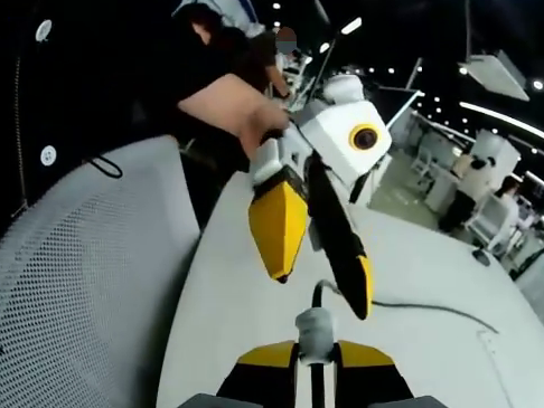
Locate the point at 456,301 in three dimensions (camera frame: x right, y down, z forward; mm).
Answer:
(419, 219, 389)

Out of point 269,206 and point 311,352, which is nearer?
point 311,352

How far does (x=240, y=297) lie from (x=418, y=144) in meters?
5.750

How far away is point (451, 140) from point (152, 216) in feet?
19.465

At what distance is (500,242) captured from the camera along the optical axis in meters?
1.675

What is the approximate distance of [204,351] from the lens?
0.212m

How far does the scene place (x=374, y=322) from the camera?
0.992 ft

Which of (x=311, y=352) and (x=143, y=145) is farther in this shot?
(x=143, y=145)

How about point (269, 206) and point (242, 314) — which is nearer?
point (269, 206)

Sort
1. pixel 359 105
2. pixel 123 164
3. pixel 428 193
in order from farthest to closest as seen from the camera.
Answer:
pixel 428 193 → pixel 123 164 → pixel 359 105

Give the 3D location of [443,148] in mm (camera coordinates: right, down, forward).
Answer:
(3830, -1402, 4267)

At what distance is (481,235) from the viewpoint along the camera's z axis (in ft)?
5.977

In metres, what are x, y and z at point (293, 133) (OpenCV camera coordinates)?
(0.017, -0.060, 0.194)

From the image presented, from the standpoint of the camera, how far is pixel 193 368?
191 mm

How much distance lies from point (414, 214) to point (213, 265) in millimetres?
3410

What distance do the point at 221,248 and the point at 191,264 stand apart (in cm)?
5.9

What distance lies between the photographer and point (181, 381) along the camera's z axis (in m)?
0.174

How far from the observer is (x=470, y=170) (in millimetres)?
2499

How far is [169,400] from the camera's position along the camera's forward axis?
5.95 inches

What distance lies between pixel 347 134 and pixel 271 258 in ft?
0.413

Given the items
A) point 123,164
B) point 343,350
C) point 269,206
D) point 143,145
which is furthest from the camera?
point 143,145

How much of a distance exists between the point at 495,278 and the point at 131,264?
1.048 meters

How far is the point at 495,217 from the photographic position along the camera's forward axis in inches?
68.75
